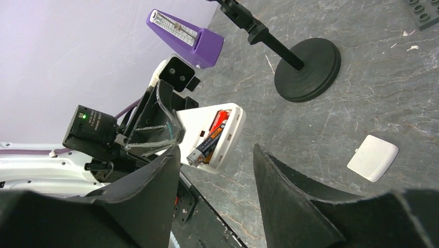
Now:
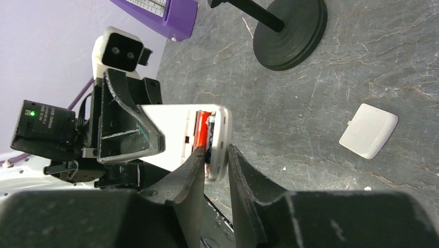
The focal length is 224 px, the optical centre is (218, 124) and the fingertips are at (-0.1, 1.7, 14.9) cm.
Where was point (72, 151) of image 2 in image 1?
[110, 153]
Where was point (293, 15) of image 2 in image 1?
[312, 58]
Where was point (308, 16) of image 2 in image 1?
[325, 60]
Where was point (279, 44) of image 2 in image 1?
[299, 80]
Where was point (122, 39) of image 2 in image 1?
[180, 63]
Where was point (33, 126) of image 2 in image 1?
[83, 127]
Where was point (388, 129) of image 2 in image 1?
[390, 157]
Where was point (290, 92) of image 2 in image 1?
[305, 121]
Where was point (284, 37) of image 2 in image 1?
[303, 75]
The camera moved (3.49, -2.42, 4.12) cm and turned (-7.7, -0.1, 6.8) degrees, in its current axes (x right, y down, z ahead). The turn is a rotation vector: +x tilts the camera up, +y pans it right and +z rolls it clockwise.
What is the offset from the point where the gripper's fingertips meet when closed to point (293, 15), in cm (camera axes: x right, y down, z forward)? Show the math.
In image 1: (312, 58)
Lens distortion: small
Without the rotation = (312, 58) rotated by (7.7, 0.1, -6.8) degrees = (307, 12)
Parallax in x = 307 - 293 = 14 px
Pixels from centre = 307 - 218 = 89 px
Depth = (focal length * move right - pixels from centre * move ahead) / parallax = (224 * 3.49 - 89 * 4.12) / 14 = (781.76 - 366.68) / 14 = 415.08 / 14 = 29.6 cm
Right of the camera = (x - centre x) * depth / focal length = (293 - 218) * 29.6 / 224 = 9.9 cm
Down from the camera = (y - centre y) * depth / focal length = (15 - 124) * 29.6 / 224 = -14.4 cm
Offset = (right, down, depth) - fingertips = (9.9, -14.4, 29.6) - (-0.1, 1.7, 14.9) = (10.0, -16.1, 14.7) cm
Is that point where the fingertips would close? no
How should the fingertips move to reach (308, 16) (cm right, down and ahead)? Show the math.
In image 1: (325, 60)
Lens distortion: small
Without the rotation = (325, 60) rotated by (7.7, 0.1, -6.8) degrees = (321, 13)
Parallax in x = 321 - 308 = 13 px
Pixels from centre = 321 - 218 = 103 px
Depth = (focal length * move right - pixels from centre * move ahead) / parallax = (224 * 3.49 - 103 * 4.12) / 13 = (781.76 - 424.36) / 13 = 357.4 / 13 = 27.5 cm
Right of the camera: about 11.2 cm
Down from the camera: about -13.3 cm
Offset = (right, down, depth) - fingertips = (11.2, -13.3, 27.5) - (-0.1, 1.7, 14.9) = (11.3, -15.0, 12.6) cm
Is that point where the fingertips would close? no
